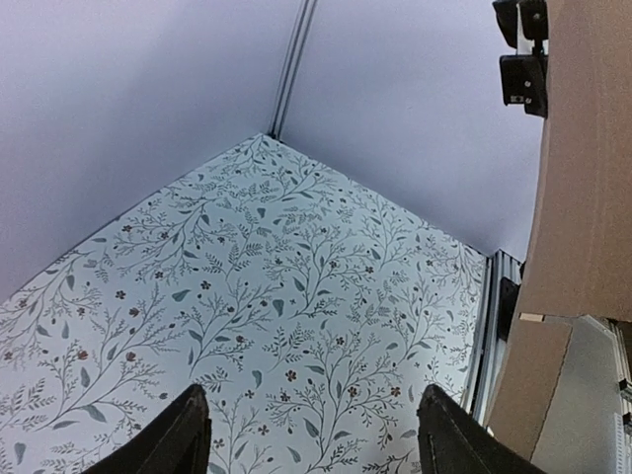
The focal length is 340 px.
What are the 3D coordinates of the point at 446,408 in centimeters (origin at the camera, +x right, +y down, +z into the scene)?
(3.5, 4.6, 7.6)

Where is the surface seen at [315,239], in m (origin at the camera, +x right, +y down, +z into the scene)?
(0.004, 0.016, 0.677)

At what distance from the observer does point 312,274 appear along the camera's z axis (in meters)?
0.612

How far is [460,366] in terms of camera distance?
0.543 m

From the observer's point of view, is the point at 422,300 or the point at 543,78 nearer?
the point at 543,78

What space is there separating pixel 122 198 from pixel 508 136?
2.784ft

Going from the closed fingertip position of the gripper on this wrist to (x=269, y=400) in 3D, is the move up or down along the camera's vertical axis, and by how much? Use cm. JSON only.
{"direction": "down", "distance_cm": 18.1}

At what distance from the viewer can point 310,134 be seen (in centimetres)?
93.6

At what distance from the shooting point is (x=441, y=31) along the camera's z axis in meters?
0.635

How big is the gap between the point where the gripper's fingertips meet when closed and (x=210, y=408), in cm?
37.7

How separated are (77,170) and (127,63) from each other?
7.15 inches

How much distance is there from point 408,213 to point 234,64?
0.548 meters

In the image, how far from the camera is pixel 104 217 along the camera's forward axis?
1.768 feet

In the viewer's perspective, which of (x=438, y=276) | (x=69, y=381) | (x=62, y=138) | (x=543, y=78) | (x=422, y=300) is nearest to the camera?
(x=543, y=78)

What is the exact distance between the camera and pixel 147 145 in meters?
0.556

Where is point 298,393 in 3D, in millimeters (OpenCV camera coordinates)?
(-21, 231, 443)

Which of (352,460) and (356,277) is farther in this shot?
(356,277)

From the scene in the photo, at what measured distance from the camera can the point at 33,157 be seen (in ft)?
1.127

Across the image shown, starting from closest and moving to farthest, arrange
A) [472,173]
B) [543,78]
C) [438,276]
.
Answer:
1. [543,78]
2. [438,276]
3. [472,173]

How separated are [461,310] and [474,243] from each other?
306 mm

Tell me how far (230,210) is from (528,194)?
0.720 m

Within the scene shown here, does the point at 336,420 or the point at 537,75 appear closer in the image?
the point at 537,75

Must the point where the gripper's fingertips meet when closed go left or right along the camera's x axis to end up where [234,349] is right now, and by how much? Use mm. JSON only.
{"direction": "left", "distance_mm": 116}

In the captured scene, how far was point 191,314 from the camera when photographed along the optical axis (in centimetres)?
48.4

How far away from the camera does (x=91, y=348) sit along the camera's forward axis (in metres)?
0.390

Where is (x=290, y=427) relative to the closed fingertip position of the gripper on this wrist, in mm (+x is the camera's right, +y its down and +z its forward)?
(-31, 212, 311)

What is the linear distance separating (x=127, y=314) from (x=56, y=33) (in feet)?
1.336
